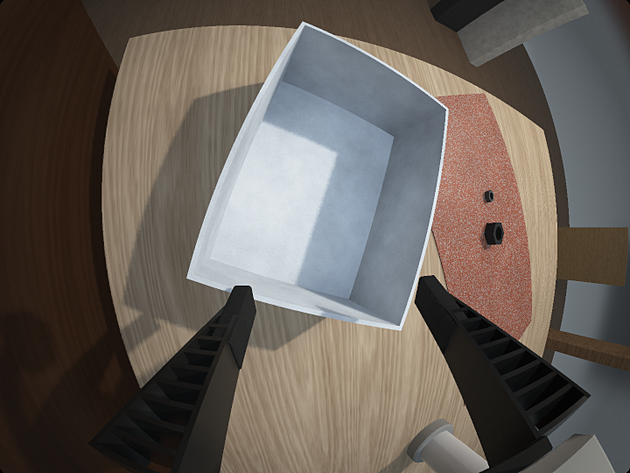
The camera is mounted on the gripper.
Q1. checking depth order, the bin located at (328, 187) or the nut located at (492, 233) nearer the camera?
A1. bin

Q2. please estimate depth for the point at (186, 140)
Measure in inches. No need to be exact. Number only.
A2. 7

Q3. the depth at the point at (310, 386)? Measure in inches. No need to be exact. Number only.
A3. 9

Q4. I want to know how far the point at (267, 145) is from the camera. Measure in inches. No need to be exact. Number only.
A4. 8

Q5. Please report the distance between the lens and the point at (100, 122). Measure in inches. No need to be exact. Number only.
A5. 7

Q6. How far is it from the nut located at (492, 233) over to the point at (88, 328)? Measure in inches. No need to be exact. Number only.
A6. 19

